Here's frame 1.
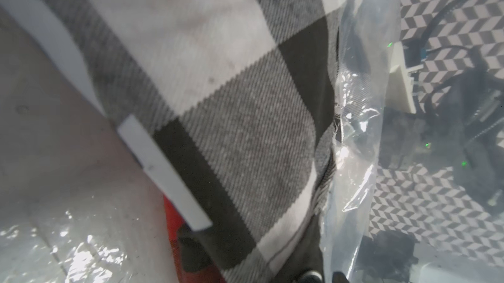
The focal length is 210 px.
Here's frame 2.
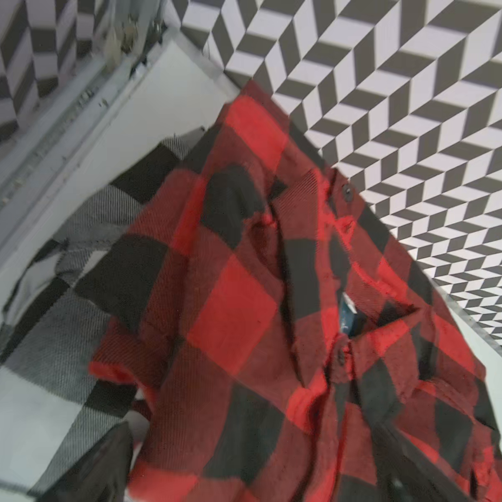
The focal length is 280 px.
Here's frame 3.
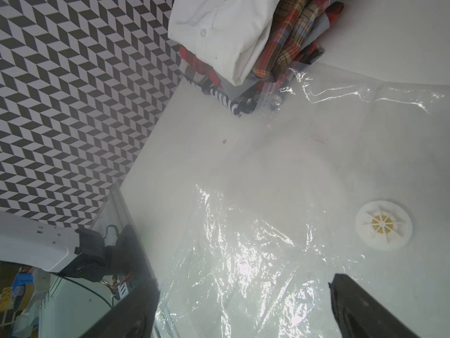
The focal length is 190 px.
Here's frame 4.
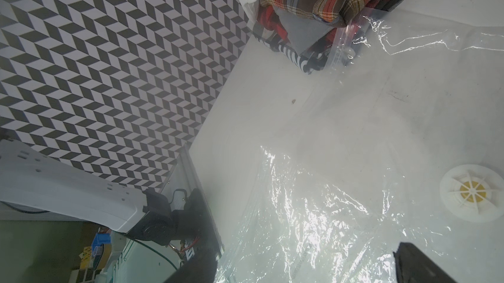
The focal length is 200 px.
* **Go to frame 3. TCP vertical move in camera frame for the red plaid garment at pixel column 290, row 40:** up
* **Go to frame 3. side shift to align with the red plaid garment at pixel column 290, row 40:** right by 4.1 in
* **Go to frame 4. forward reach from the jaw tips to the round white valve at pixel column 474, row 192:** 3.7 in
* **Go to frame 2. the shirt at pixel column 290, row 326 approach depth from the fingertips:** 2.1 in
